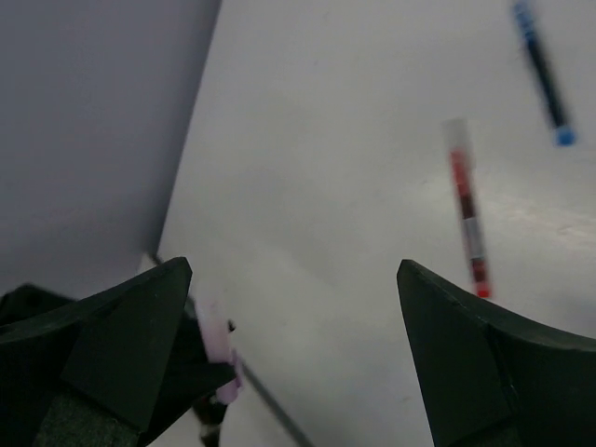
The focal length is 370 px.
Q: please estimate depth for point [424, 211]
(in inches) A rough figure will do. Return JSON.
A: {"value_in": 12}
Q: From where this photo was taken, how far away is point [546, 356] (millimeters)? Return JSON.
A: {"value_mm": 58}
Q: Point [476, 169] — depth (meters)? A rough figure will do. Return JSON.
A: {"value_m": 0.28}
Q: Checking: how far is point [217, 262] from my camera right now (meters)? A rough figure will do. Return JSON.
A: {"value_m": 0.55}
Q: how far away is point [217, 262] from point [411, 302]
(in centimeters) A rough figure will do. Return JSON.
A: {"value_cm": 45}
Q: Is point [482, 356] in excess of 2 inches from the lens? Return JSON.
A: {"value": true}
